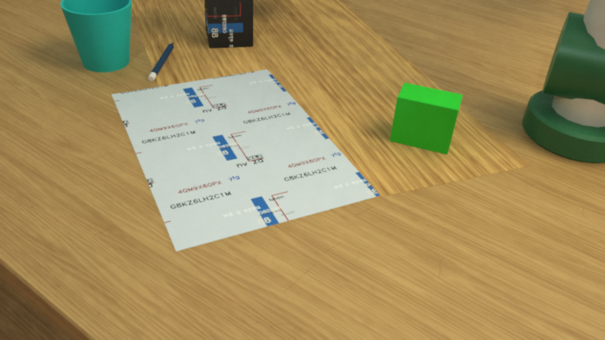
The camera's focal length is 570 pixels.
- I want to know how far the cup at (100,32) is from the camera.
[1] 34 centimeters
[2] 71 centimeters
- [2]
- Determine whether the pen at (161,62) is located at a distance greater than 200 centimeters from the camera.
[1] Yes
[2] No
- [2]
- From where the camera stands, is the spot at pixel (508,77) or the box at (425,117) closer?
[1] the box at (425,117)
[2] the spot at pixel (508,77)
- [1]
